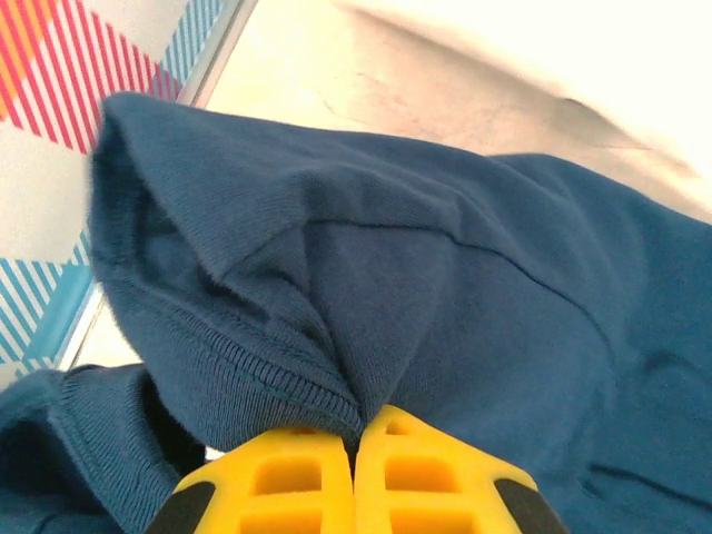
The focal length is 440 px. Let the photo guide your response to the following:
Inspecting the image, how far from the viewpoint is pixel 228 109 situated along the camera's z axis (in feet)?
1.005

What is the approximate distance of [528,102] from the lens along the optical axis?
26.1 centimetres

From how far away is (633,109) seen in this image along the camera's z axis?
230 mm

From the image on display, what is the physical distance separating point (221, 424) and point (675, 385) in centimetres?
22.3

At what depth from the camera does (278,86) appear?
299mm

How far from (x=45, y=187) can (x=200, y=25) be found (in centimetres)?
17.6

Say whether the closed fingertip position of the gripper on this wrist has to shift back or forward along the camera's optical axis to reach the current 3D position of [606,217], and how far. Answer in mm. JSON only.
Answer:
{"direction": "forward", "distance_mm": 113}

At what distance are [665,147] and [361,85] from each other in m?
0.182

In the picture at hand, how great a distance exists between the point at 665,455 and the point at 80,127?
15.59 inches

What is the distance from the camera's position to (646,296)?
8.28 inches

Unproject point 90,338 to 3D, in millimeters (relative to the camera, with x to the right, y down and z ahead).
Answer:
(-191, 52, 319)

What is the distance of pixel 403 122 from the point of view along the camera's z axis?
10.91 inches

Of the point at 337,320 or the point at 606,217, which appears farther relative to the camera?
the point at 606,217

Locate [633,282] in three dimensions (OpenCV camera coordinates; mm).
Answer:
(136, 6, 207)

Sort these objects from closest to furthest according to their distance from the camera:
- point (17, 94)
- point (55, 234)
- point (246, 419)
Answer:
point (246, 419), point (17, 94), point (55, 234)

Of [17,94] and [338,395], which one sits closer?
[338,395]

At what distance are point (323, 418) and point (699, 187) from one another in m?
0.264

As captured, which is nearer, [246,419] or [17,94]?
[246,419]

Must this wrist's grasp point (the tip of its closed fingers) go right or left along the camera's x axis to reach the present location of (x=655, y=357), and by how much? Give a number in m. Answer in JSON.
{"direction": "right", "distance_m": 0.149}

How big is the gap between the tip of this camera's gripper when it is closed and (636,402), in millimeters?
185

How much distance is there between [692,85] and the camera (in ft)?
0.709

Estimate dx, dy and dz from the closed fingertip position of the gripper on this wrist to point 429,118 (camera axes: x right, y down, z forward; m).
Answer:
(0.050, -0.129, 0.181)

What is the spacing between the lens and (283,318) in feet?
0.263

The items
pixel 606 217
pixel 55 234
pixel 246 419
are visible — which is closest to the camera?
pixel 246 419

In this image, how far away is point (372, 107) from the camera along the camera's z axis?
0.927 ft

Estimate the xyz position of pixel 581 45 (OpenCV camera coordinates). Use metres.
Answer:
(0.121, -0.117, 0.226)
